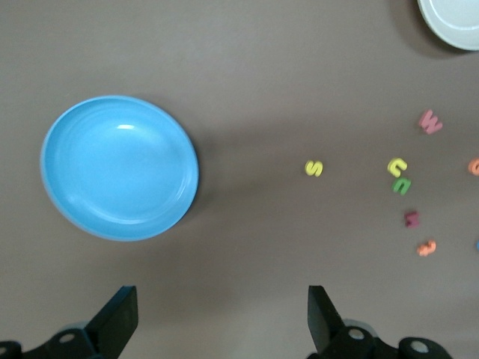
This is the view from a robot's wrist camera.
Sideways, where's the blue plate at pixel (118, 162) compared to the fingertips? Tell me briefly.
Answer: Around 6.3 in to the left.
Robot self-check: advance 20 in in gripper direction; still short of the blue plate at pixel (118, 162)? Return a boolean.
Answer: False
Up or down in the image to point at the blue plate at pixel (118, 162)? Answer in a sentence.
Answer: I'd say up.
